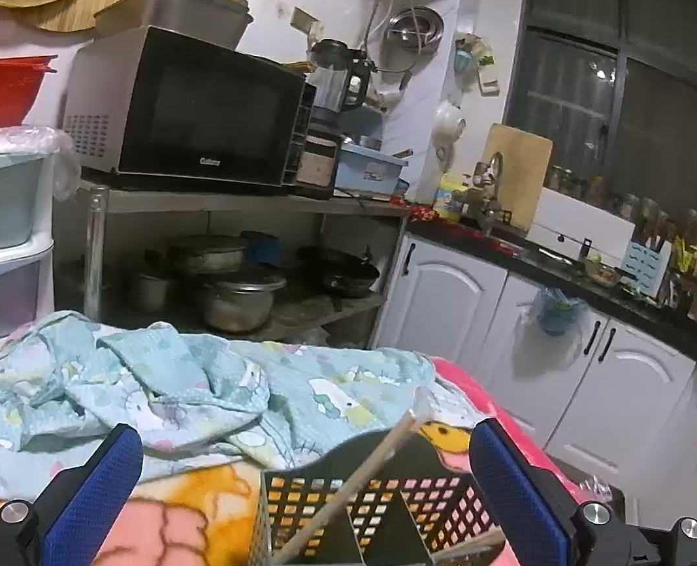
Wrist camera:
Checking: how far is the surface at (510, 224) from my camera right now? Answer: 1.82 m
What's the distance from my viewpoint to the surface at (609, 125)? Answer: 1.64 m
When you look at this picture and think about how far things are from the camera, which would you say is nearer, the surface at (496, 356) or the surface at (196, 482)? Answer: The surface at (196, 482)
